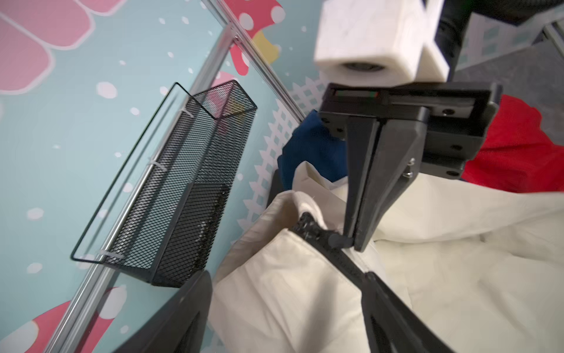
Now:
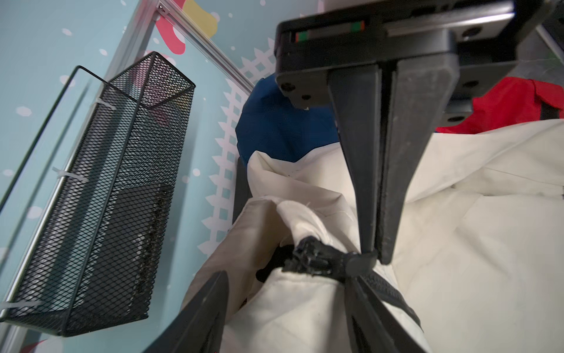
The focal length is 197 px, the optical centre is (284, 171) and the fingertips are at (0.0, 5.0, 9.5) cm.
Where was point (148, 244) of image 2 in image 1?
[207, 230]
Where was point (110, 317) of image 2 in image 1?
[175, 281]
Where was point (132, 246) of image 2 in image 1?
[197, 229]
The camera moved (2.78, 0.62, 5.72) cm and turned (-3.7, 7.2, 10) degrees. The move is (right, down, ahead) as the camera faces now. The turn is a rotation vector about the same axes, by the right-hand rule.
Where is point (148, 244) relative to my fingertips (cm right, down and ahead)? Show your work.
Same point in image 1: (207, 230)
Lens distortion: small
Corrected for the turn = (207, 230) rotated by (3.7, -7.2, -10) degrees = (190, 234)
Shift in x = 190 − 148 = 42 px
Pixels from centre = 190 − 284 = -94 px
Depth = (focal length × move right − pixels from centre × move ahead) / shift = (197 × 2.78 − (-94) × 5.72) / 42 = (547.66 − (-537.68)) / 42 = 1085.34 / 42 = 25.8 cm
Right of the camera ≈ -17.9 cm
Down from the camera ≈ 8.9 cm
Offset = (right, down, depth) − fingertips = (-17.9, 8.9, 25.8) − (0.0, 5.0, 9.5) = (-17.9, 3.9, 16.3) cm
Is that point where the fingertips would close? no
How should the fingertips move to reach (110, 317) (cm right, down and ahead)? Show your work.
Same point in image 1: (175, 281)
Lens distortion: small
Corrected for the turn = (175, 281) rotated by (3.7, -7.2, -10) degrees = (166, 292)
Shift in x = 166 − 110 = 56 px
Pixels from centre = 166 − 284 = -118 px
Depth = (focal length × move right − pixels from centre × move ahead) / shift = (197 × 2.78 − (-118) × 5.72) / 56 = (547.66 − (-674.96)) / 56 = 1222.62 / 56 = 21.8 cm
Right of the camera ≈ -19.3 cm
Down from the camera ≈ 15.1 cm
Offset = (right, down, depth) − fingertips = (-19.3, 15.1, 21.8) − (0.0, 5.0, 9.5) = (-19.3, 10.1, 12.3) cm
Is that point where the fingertips would close? no
